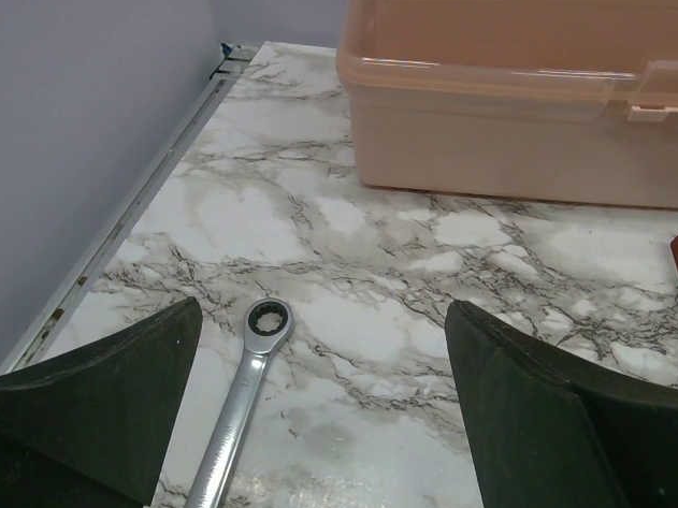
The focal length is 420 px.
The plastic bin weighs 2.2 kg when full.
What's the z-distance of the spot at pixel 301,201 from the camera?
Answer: Around 36 cm.
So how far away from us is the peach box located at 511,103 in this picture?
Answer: Around 26 cm.
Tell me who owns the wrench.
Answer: I can't tell who owns the wrench from a photo.
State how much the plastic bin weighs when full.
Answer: The plastic bin weighs 2.2 kg when full.
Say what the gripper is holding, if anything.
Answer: The gripper doesn't appear to be holding anything, as its fingers are spread apart.
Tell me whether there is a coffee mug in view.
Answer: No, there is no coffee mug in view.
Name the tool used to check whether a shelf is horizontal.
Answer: A spirit level
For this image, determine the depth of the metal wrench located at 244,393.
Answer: Around 26 cm.
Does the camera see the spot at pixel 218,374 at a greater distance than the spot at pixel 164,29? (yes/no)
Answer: No.
